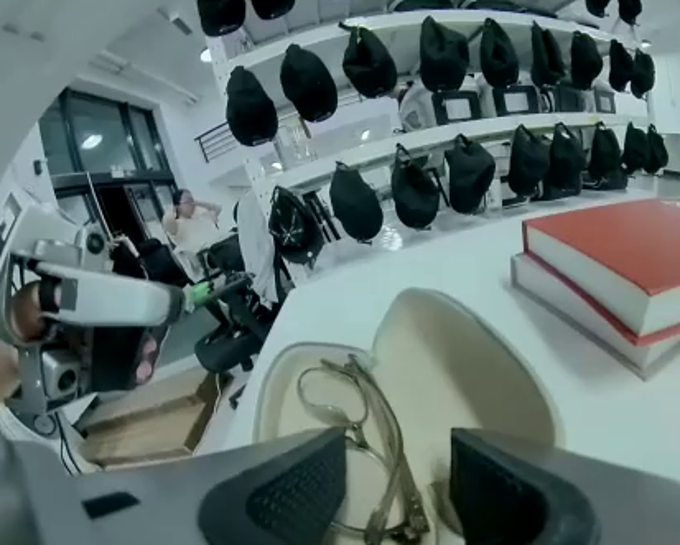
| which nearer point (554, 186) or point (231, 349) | point (554, 186) |
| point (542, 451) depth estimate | 55 mm |
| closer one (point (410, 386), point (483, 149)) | point (410, 386) |
